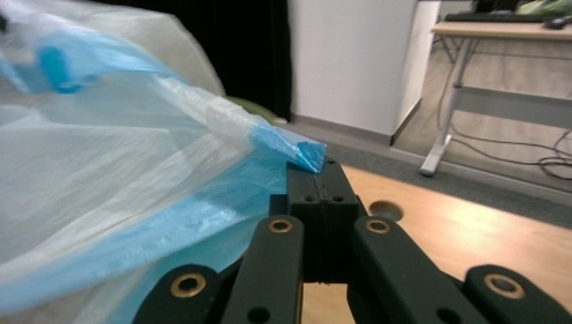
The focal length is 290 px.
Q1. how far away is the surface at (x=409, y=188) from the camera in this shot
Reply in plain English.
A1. About 48 cm from the camera.

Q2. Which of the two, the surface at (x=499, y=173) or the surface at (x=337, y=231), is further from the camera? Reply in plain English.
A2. The surface at (x=499, y=173) is further.

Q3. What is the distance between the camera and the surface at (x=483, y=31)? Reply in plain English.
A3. 115 cm from the camera.

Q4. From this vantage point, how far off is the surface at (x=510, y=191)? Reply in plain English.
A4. I'd say 145 cm.

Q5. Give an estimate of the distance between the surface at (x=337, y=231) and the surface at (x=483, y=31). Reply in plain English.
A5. roughly 142 cm

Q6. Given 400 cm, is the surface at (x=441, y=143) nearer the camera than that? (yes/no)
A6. Yes

